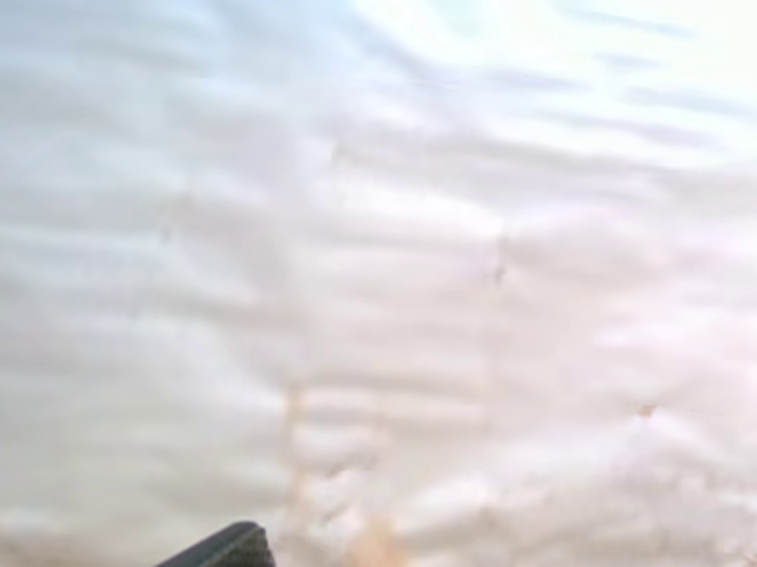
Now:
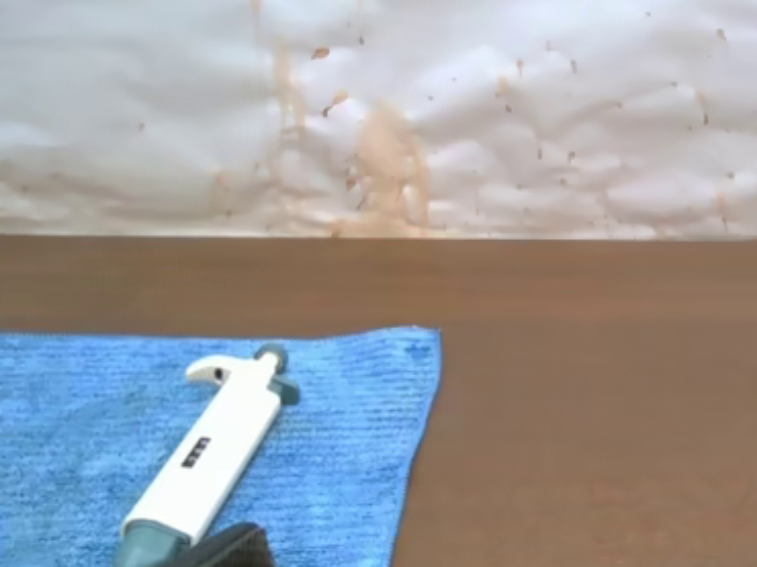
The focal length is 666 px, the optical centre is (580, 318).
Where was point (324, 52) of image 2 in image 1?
[336, 473]
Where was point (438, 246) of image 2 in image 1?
out of view
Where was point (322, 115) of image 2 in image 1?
[321, 525]
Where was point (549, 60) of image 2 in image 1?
[527, 492]
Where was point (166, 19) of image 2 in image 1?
[206, 438]
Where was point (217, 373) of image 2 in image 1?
out of view
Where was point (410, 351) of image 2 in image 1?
out of view
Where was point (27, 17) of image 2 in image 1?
[87, 428]
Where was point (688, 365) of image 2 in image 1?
out of view
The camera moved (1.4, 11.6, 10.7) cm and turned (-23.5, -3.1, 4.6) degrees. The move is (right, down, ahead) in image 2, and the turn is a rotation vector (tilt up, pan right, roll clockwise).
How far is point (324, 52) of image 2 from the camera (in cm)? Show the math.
Same point in image 1: (336, 473)
Lens distortion: small
With the camera's turn undone = (336, 473) rotated by (23.5, 3.1, -4.6) degrees = (382, 213)
Parallax in y = 213 - 52 = 161 px
Pixels from centre = 213 - 318 = -105 px
Depth = (focal length · move down - pixels from centre · move ahead) / parallax = (666 · 11.6 - (-105) · 10.7) / 161 = (7725.6 - (-1123.5)) / 161 = 8849.1 / 161 = 55.0 cm
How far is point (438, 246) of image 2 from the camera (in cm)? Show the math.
Same point in image 1: out of view, so can't triangulate
Depth by eye ≈ 60.2 cm
